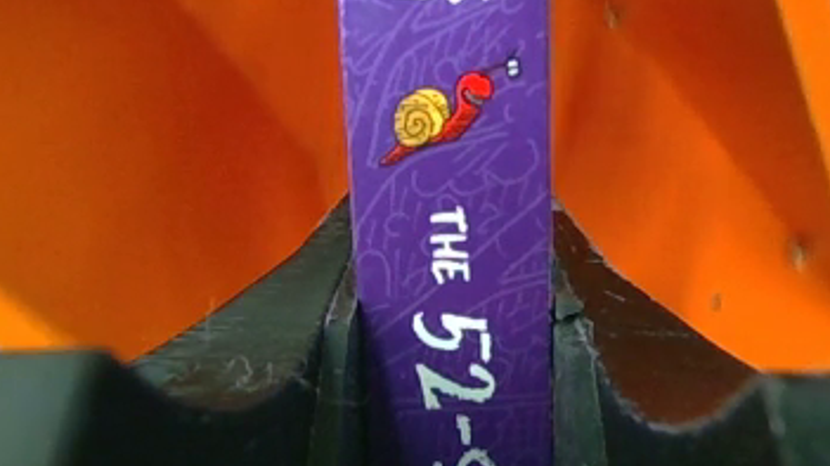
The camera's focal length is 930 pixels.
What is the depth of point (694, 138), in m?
0.37
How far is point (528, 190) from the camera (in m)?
0.09
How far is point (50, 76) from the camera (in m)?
0.25
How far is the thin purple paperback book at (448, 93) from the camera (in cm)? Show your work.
True size ≈ 2.0 cm
Edges: (346, 95), (550, 92)
Size in pixels = √((550 - 346)² + (95 - 92)²) = 204 px
Depth = focal length · true size / size in pixels = 930 · 2.0 / 204 = 9.1 cm
